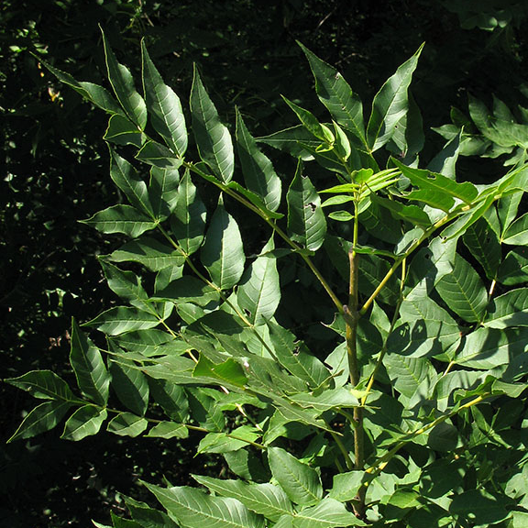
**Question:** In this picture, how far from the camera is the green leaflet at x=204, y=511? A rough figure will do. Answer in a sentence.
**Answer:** The green leaflet at x=204, y=511 lies at roughly 36 inches from the camera.

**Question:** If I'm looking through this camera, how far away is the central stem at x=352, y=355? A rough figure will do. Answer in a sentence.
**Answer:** The distance between the lens and the central stem at x=352, y=355 is 38 inches.

